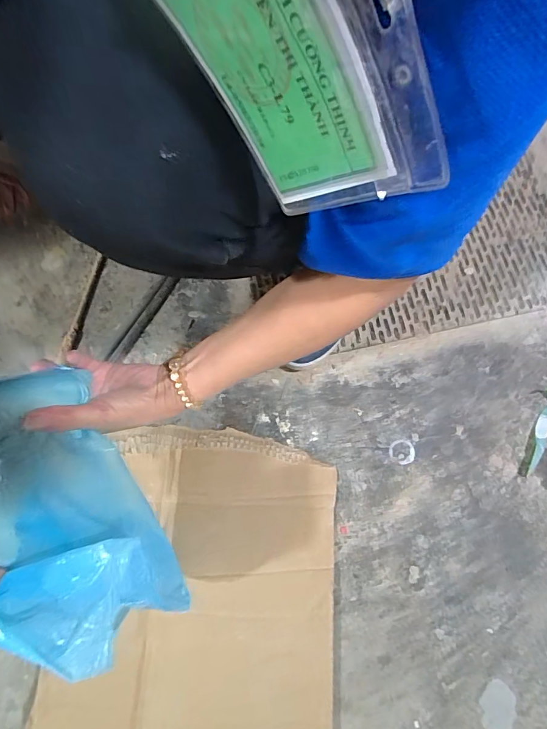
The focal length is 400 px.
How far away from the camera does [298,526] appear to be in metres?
0.427

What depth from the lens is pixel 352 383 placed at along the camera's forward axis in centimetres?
48.4

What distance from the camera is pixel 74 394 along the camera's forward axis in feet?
1.126

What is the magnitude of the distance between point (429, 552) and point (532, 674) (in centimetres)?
14.9

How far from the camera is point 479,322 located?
491 millimetres

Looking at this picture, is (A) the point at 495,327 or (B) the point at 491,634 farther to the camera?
(A) the point at 495,327

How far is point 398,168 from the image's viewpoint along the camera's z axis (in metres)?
0.130

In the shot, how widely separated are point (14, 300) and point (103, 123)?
49.4 centimetres

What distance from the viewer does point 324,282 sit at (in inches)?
11.73

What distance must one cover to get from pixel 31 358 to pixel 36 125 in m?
0.431

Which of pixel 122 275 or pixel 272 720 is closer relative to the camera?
pixel 272 720

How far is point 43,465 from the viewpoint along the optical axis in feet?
1.041

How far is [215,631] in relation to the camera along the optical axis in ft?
1.314

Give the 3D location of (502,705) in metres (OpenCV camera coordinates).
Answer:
(0.230, 0.344, 0.363)

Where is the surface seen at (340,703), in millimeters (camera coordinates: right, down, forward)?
(68, 344, 375)

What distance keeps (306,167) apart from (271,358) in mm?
194

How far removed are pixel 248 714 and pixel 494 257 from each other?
1.952 feet

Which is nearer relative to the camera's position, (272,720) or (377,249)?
(377,249)

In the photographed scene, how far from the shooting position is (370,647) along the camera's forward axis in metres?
0.392

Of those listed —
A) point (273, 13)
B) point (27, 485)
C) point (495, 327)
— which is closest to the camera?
point (273, 13)

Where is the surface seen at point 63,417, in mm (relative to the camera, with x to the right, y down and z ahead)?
(-163, 44, 320)

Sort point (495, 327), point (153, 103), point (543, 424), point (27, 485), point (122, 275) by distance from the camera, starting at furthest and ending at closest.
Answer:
point (122, 275) > point (495, 327) > point (543, 424) > point (27, 485) > point (153, 103)

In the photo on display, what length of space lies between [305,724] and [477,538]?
256 millimetres
